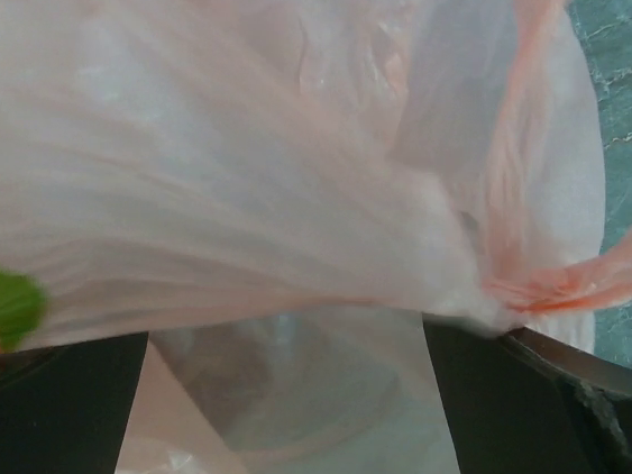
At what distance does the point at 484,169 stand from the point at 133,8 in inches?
5.47

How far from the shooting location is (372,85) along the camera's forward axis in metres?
0.183

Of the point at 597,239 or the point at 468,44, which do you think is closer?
the point at 468,44

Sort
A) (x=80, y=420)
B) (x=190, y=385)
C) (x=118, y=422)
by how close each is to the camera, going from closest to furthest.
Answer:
1. (x=80, y=420)
2. (x=118, y=422)
3. (x=190, y=385)

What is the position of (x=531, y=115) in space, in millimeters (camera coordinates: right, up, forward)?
(87, 49, 200)

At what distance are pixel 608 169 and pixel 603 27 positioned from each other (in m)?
0.061

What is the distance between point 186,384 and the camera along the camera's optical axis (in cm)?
17.5

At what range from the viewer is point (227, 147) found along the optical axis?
0.167 meters

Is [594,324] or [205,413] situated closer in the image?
[205,413]

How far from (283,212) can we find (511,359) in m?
0.096

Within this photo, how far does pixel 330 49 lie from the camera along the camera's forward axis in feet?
0.583

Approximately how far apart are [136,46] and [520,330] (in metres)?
0.147

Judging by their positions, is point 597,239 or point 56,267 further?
point 597,239

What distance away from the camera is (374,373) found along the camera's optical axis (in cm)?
18.7

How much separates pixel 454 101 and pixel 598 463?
0.148m

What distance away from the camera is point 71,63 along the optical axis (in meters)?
0.160

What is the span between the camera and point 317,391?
185 mm

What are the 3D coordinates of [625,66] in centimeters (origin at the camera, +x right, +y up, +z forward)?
(13.5, 7.4, 21.7)

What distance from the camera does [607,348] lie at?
226 millimetres

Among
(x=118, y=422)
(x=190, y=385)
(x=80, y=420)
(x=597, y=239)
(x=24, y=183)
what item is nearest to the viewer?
(x=80, y=420)

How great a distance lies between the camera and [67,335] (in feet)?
0.321

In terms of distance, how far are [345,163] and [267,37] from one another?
52mm

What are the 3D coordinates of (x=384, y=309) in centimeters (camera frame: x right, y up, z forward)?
(2.5, -2.7, 18.1)
